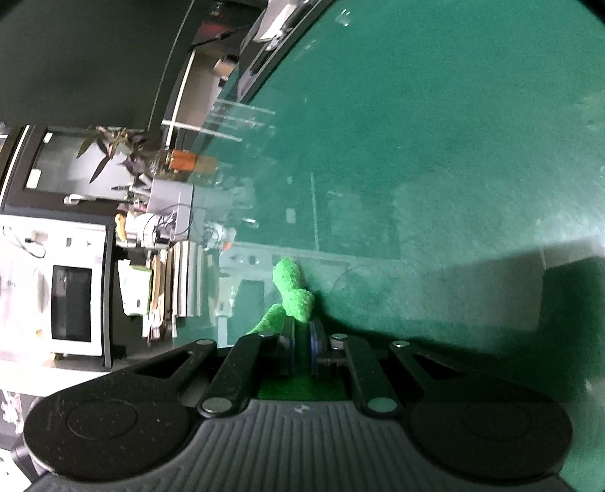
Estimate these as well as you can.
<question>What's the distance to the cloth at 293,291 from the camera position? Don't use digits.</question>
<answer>seventeen centimetres</answer>
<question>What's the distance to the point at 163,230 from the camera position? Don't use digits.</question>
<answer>fifty-five centimetres</answer>
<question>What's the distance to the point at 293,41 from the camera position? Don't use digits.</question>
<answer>twenty-three centimetres</answer>
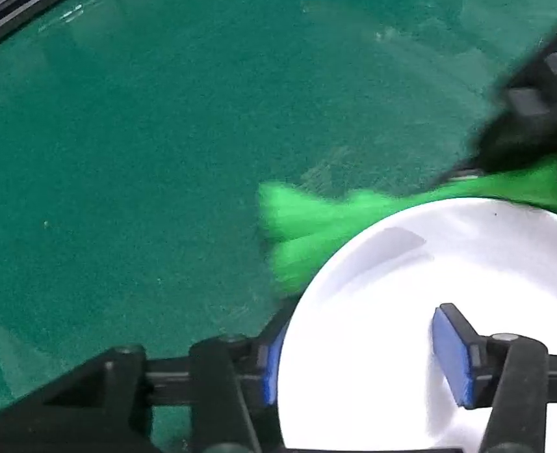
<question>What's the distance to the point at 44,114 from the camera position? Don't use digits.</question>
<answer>twenty-five centimetres</answer>
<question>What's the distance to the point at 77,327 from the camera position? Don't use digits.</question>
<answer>nineteen centimetres</answer>
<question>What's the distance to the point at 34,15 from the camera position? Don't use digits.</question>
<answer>thirty-one centimetres</answer>
